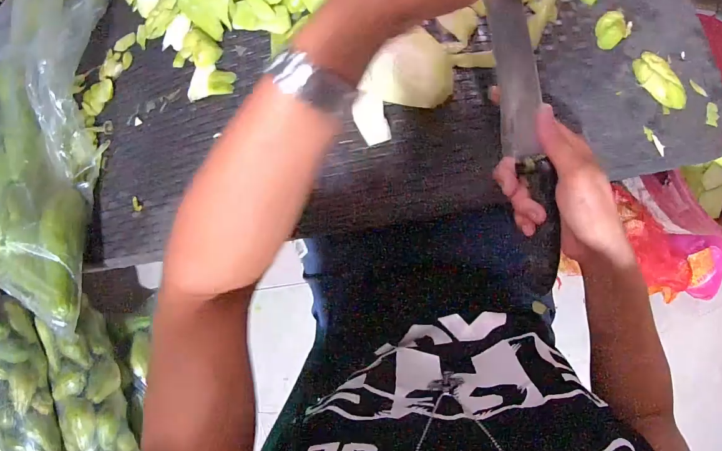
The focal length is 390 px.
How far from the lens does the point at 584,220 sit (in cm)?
25.4

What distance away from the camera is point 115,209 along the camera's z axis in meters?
0.403

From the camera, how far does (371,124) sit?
0.352 metres

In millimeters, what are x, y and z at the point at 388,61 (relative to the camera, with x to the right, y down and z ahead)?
(25, -151, 333)

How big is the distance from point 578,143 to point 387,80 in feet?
0.587

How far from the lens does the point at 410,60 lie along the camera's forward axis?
32.3 cm

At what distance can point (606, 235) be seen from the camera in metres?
0.251

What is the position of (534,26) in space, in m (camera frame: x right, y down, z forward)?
(0.181, -0.206, 0.333)

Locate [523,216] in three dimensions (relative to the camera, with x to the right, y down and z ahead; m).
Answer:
(0.136, -0.007, 0.305)

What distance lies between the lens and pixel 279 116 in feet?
0.677

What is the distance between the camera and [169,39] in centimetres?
38.7

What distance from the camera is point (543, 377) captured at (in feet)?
0.880

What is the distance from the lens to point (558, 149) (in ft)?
0.874
